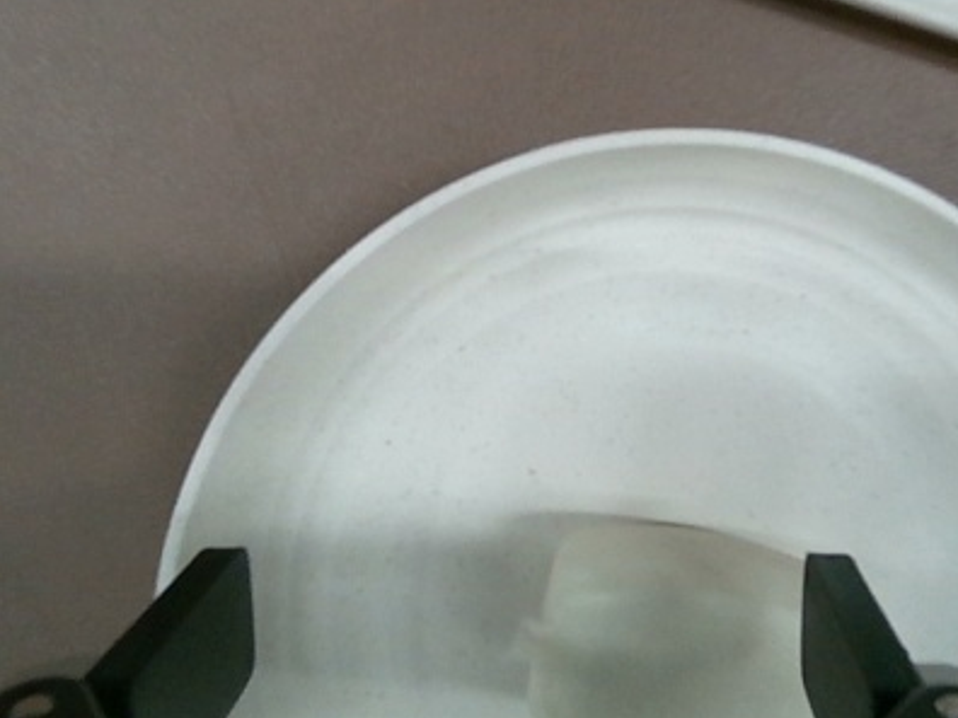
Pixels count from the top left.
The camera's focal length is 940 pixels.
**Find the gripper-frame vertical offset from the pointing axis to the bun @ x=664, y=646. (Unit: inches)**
0.8 in down

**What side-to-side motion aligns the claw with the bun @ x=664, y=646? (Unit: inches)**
1.0 in to the right

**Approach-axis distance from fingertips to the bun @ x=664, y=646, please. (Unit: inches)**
0.9 in

